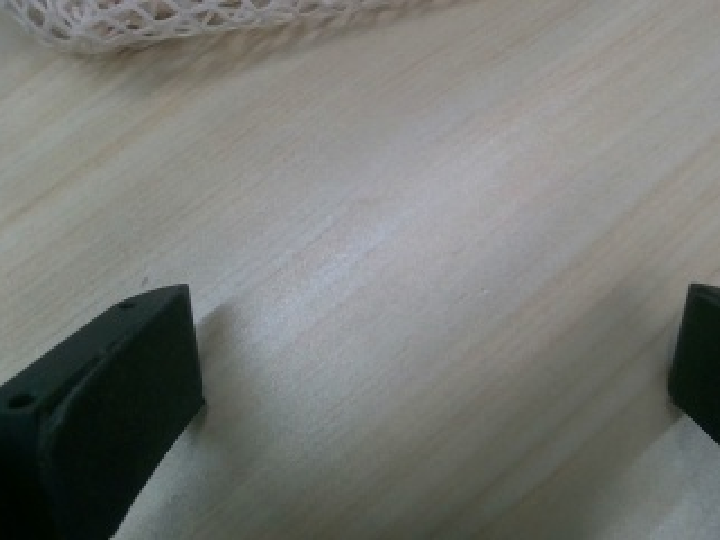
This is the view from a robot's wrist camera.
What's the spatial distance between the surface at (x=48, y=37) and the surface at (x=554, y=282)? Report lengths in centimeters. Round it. Approximately 12 cm
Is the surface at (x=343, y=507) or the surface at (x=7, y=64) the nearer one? The surface at (x=343, y=507)
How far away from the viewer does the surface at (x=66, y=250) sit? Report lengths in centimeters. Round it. Approximately 11 cm
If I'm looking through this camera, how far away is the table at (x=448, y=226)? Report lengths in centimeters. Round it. Approximately 11 cm
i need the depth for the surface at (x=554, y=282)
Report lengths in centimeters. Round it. Approximately 10 cm
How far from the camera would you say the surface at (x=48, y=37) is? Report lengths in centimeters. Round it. Approximately 11 cm
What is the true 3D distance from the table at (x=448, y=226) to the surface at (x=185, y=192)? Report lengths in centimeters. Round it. Approximately 6 cm
